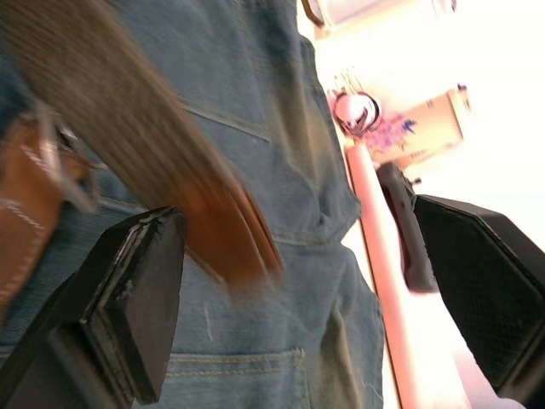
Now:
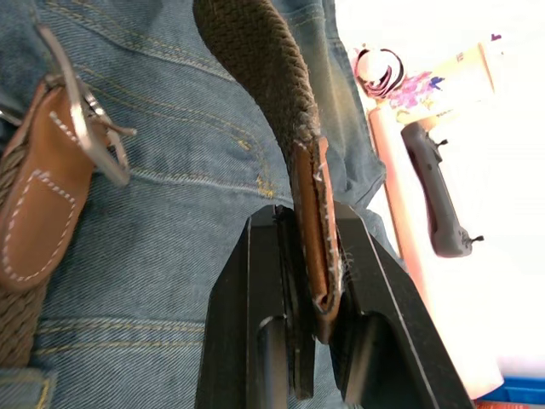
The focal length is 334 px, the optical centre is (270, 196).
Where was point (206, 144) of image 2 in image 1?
hidden
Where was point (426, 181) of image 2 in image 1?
[399, 219]
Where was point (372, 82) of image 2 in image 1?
[349, 122]
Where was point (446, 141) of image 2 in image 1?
[420, 179]
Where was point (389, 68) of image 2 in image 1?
[365, 110]
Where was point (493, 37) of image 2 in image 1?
[459, 88]
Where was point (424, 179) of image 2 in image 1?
[398, 216]
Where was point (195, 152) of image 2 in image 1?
hidden
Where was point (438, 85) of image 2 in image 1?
[410, 128]
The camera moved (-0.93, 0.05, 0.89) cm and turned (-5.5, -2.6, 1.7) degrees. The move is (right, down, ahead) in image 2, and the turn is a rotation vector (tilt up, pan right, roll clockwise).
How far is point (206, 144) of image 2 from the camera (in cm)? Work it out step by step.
Same point in image 1: hidden, so can't triangulate
Depth by eye: about 17.2 cm
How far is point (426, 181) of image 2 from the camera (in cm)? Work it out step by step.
Same point in image 1: (399, 219)
Lens distortion: small
Corrected for the turn = (399, 219) rotated by (5.5, 2.6, -1.7) degrees = (417, 183)
Shift in x = 417 - 426 = -9 px, too small to triangulate
Depth by eye: about 48.0 cm
